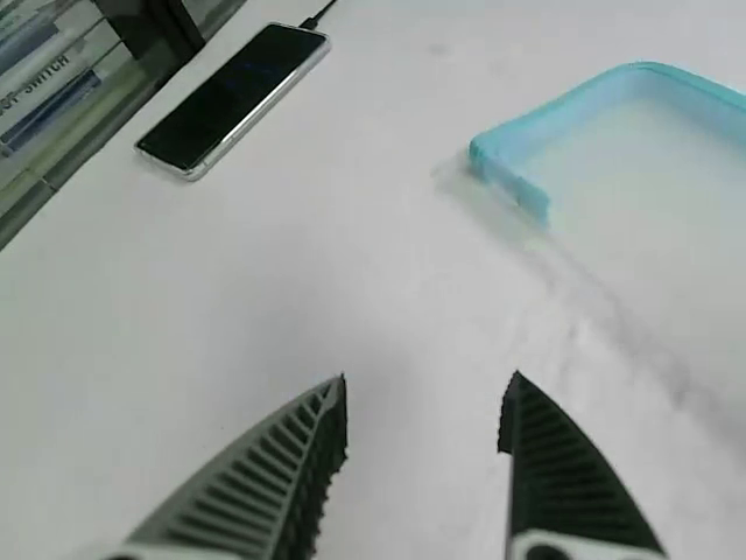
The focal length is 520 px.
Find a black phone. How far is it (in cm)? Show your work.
Position in the image: (233, 98)
Endpoints: (164, 164), (315, 27)
Size in the image = √((315 - 164)² + (164 - 27)²) = 204 px
Physical size ≈ 18.2 cm
Distance = focal length × physical size / size in the image = 520 × 18.2 / 204 = 46.4 cm
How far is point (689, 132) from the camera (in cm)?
28.7
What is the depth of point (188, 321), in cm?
34.4
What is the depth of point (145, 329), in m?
0.353
